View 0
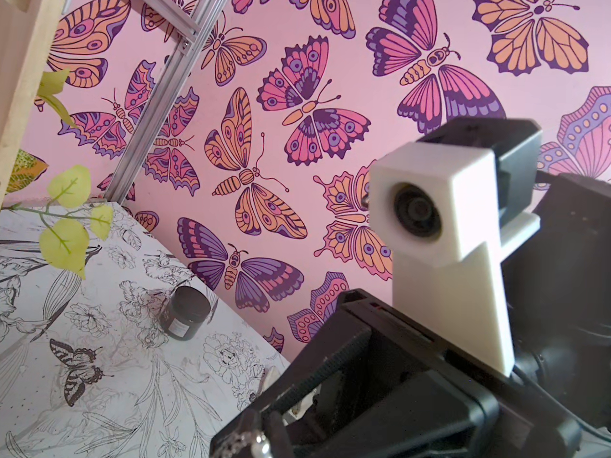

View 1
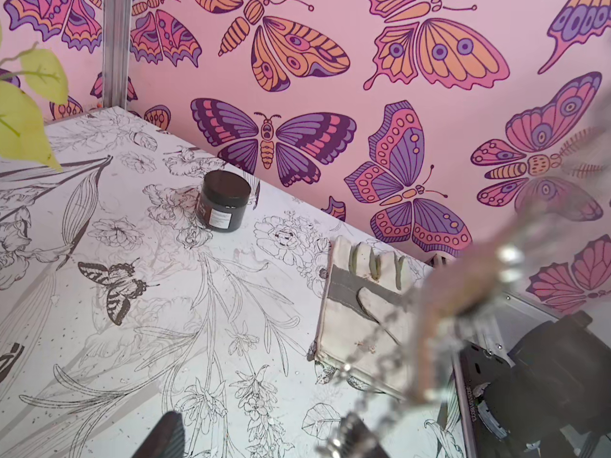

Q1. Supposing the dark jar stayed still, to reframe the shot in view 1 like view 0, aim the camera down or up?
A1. up

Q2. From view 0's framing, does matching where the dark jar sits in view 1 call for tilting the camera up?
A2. no

